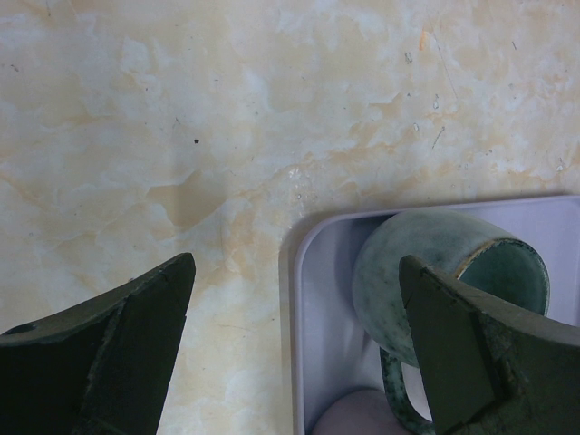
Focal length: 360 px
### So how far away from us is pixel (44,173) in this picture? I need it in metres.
Somewhere near 0.174 m.

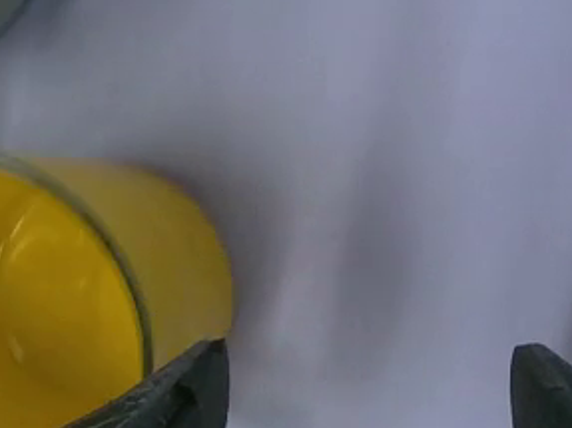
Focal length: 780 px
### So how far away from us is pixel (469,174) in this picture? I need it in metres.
Somewhere near 0.238 m.

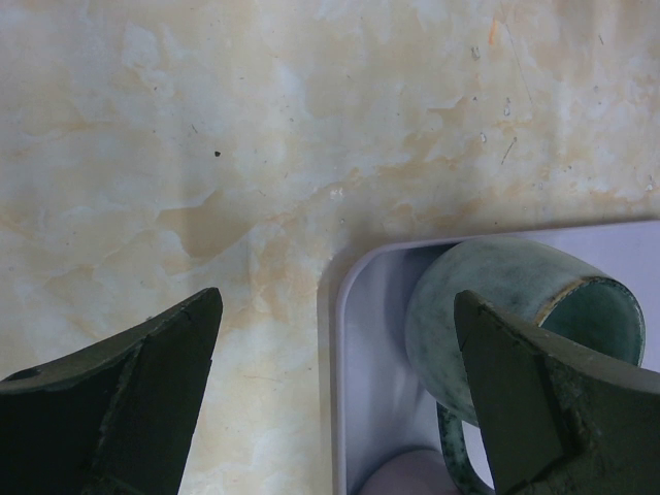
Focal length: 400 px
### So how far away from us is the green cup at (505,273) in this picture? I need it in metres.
Somewhere near 0.172 m.

